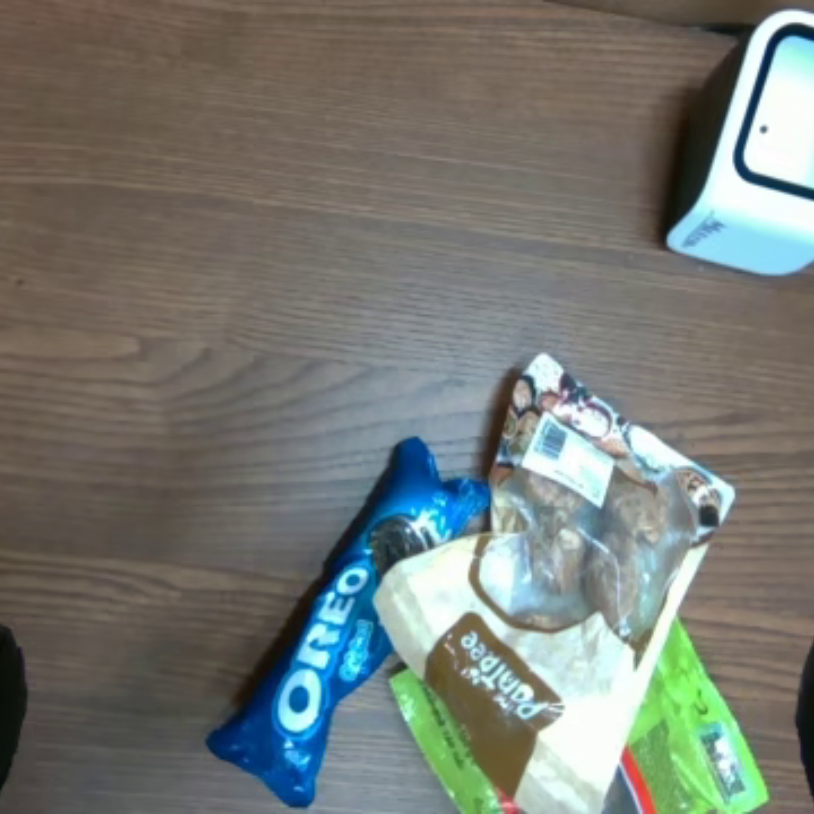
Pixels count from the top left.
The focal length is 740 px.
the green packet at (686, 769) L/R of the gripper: Right.
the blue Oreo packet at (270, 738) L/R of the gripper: Left.
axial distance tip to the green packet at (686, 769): 203mm.
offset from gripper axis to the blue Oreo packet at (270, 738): 64mm left / 231mm down.
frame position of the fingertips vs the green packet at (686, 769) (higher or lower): Higher.
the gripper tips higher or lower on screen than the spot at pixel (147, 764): Higher.
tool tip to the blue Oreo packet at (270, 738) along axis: 181mm.
